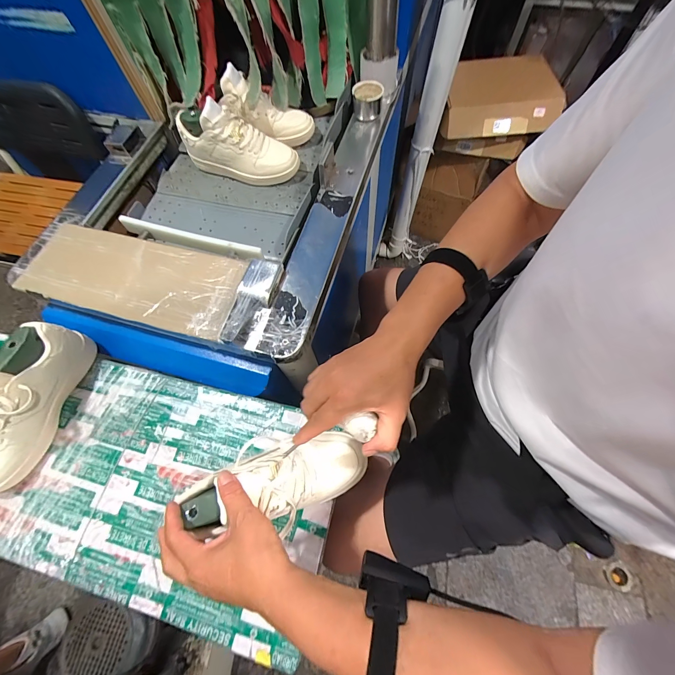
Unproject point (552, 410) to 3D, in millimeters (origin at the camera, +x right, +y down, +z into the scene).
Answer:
(214, 73, 296)

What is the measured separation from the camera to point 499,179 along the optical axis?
35.5 cm

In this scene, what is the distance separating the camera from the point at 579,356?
242 millimetres

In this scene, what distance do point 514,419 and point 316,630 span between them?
0.288 m

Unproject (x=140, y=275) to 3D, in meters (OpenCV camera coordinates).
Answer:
(-0.360, -0.113, 0.542)

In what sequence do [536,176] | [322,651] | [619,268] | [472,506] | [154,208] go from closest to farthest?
[619,268] → [322,651] → [536,176] → [472,506] → [154,208]

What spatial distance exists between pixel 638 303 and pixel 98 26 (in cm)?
96.7

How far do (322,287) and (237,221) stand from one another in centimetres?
30.6

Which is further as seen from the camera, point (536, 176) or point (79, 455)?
point (79, 455)

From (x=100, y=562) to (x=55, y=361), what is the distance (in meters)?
0.320

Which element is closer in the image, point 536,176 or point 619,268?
point 619,268

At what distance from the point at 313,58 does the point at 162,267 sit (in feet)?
1.876

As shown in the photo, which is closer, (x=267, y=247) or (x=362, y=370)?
(x=362, y=370)

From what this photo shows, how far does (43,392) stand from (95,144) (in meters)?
0.758

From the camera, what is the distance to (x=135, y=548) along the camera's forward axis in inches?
17.34

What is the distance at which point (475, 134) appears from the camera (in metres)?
0.974

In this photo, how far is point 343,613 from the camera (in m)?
0.255

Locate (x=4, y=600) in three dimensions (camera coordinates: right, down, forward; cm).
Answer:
(-112.5, 88.7, 100.2)

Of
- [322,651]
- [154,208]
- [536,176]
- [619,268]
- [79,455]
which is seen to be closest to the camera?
[619,268]

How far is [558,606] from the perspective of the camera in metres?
0.936

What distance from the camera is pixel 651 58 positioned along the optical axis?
221mm

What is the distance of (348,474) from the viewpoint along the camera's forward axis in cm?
41.7

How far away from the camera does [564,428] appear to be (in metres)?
0.295
